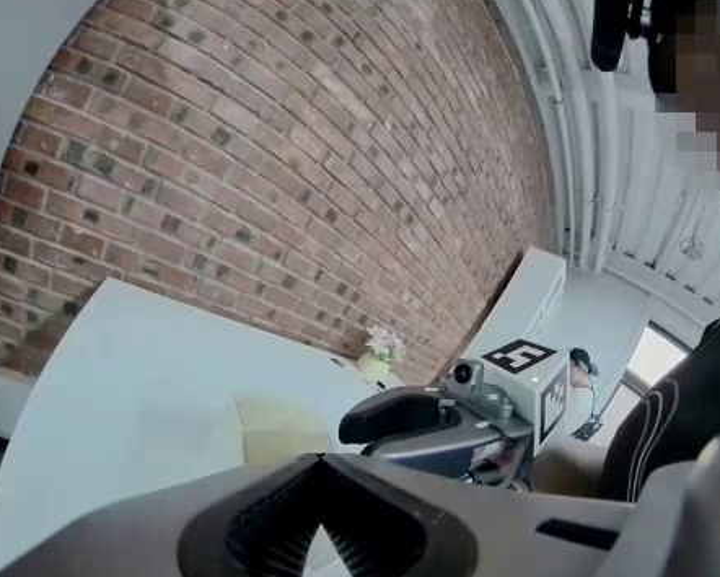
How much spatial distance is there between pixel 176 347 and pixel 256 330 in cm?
32.4

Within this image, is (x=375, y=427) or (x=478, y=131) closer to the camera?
(x=375, y=427)

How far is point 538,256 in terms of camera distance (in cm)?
152.6

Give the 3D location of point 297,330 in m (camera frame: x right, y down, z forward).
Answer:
(-0.212, 0.139, 0.802)

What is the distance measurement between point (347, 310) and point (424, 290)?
1.384 ft

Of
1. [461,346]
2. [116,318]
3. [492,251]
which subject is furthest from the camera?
[461,346]

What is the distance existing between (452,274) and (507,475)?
3.757ft

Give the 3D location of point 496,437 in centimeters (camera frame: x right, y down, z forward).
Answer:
(10.1, 10.2, 14.7)

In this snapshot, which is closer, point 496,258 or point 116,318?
point 116,318

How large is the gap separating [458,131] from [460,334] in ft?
3.81

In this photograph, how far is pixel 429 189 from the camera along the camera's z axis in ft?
3.04

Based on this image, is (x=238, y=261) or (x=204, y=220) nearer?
(x=204, y=220)

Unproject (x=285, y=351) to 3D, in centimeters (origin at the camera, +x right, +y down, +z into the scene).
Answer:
(-21.5, 18.1, 67.4)

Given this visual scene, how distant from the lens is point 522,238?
1609 millimetres

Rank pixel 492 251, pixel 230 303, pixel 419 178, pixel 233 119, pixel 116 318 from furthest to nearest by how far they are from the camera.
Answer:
pixel 492 251
pixel 419 178
pixel 230 303
pixel 233 119
pixel 116 318

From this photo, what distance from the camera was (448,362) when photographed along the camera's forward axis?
1650 mm

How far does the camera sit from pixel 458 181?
1011 millimetres

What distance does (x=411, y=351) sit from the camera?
50.94 inches

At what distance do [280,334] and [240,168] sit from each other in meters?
0.51

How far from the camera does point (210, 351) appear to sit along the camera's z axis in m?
0.43

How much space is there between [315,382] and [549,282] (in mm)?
1591

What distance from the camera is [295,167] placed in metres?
0.61

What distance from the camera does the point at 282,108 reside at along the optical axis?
1.761ft
